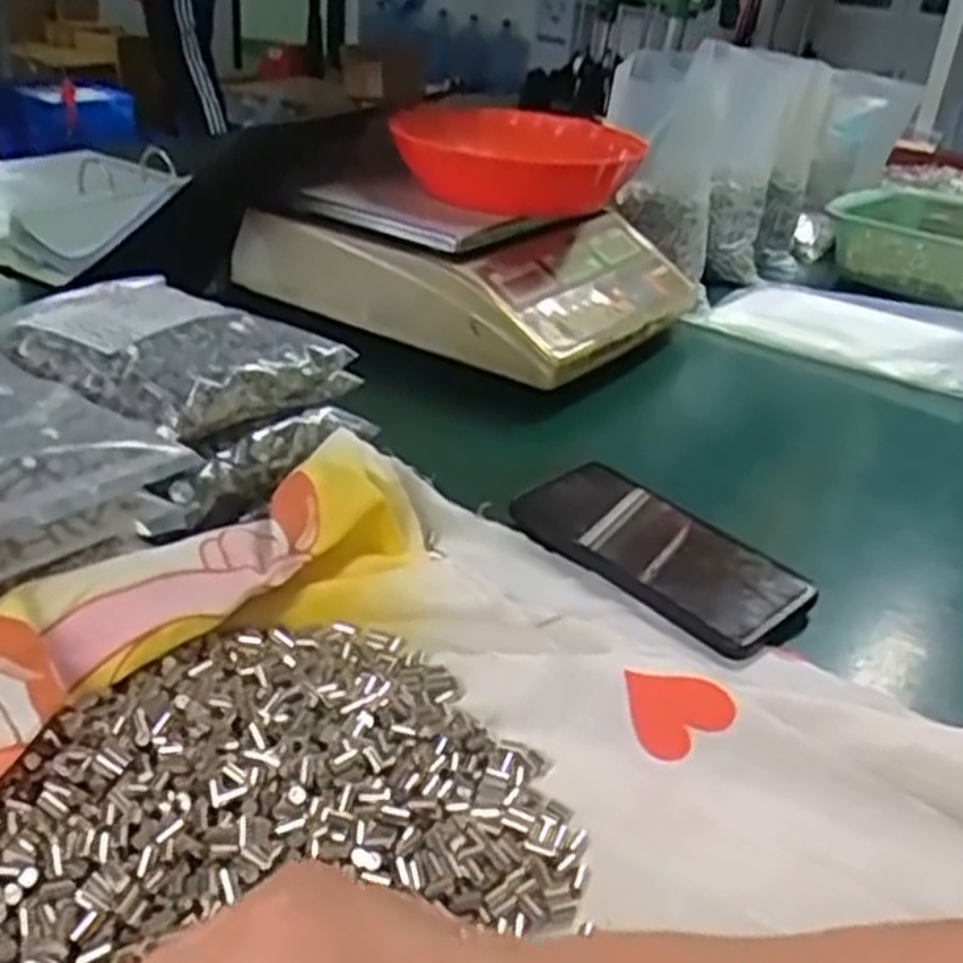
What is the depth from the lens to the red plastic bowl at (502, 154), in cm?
83.5
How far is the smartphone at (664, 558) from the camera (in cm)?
54.7
